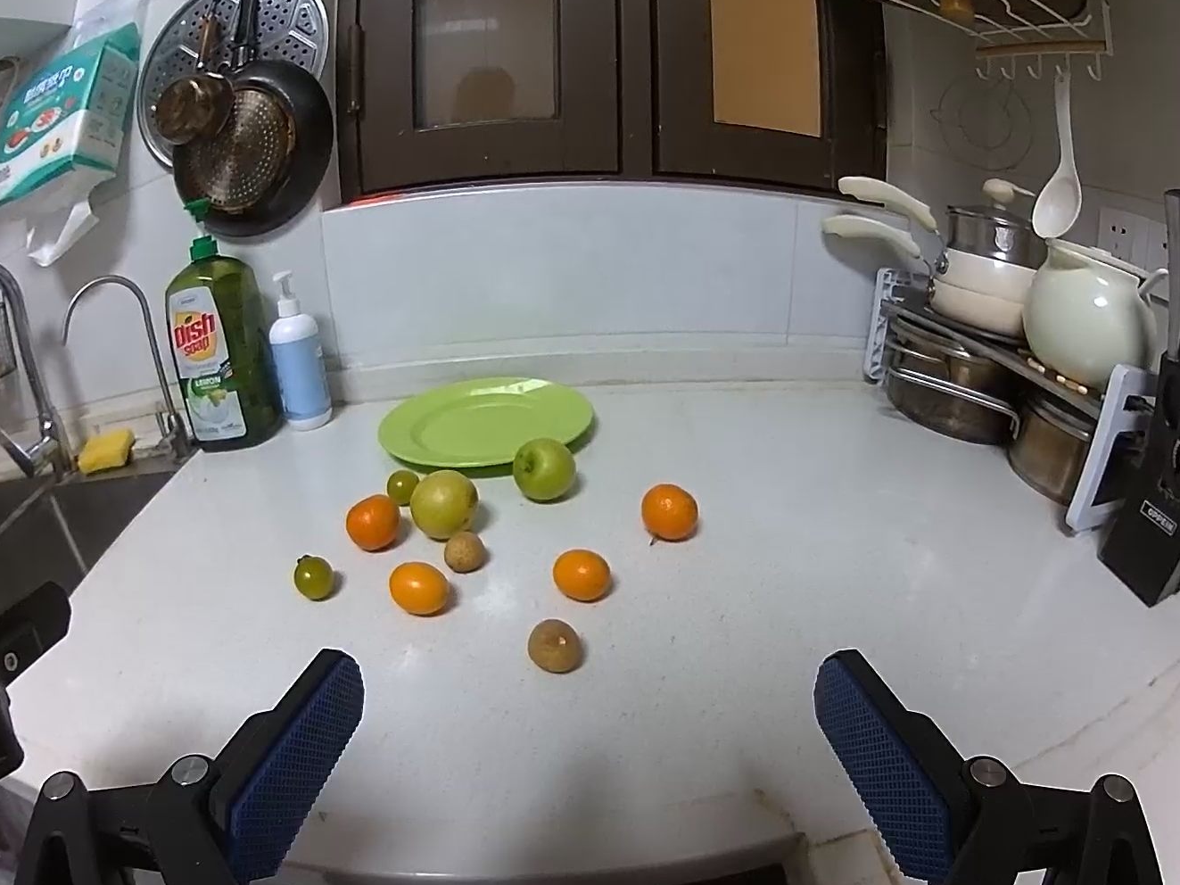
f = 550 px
Tell me how wide the green apple at x=544, y=468 is. Answer in millimetres.
48
Now determine: the green plate at x=480, y=420 or the green apple at x=544, y=468, which is farther from the camera?
green plate
Estimate how far from the lens the dish soap bottle at x=212, y=300 is. Answer in millimetres.
455
